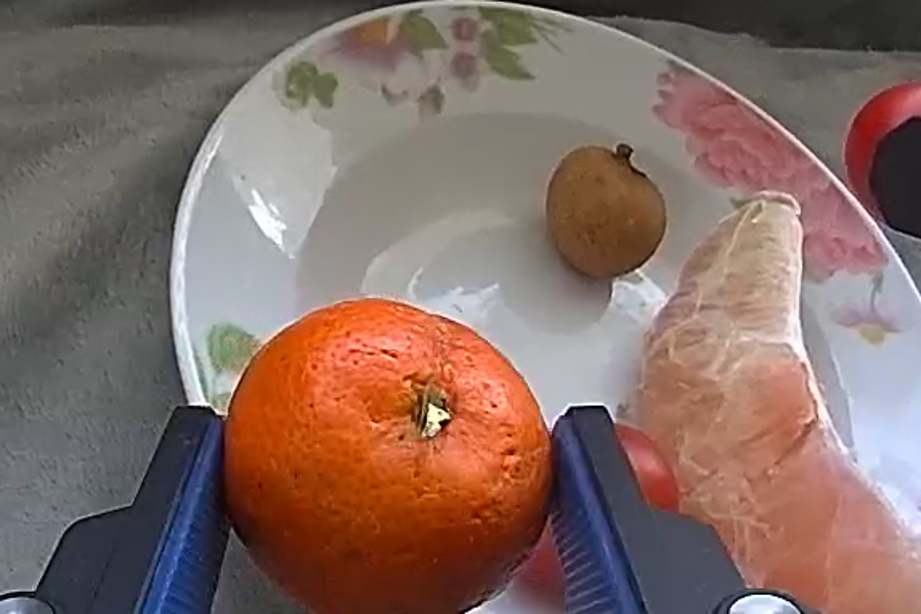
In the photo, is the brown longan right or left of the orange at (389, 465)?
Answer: right
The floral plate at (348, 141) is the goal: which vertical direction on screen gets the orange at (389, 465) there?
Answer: up
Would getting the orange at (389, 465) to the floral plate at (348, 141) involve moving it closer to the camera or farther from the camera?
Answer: farther
